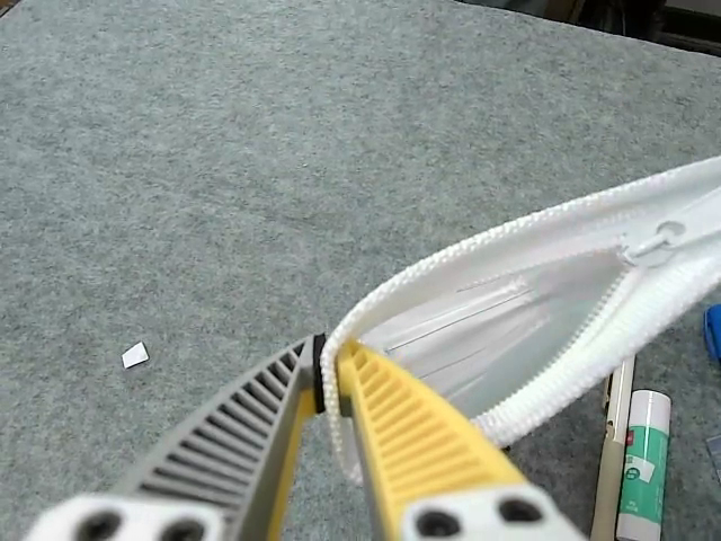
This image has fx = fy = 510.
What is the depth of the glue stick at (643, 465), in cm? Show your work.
Real size ≈ 2.1 cm
Endpoints: (624, 464), (665, 468)
Size in pixels = √((665 - 624)² + (468 - 464)²) = 41 px
Depth = focal length × real size / size in pixels = 510 × 2.1 / 41 = 26.1 cm
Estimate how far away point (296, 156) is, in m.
0.393
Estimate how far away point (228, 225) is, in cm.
36.2
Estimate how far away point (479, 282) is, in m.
0.144
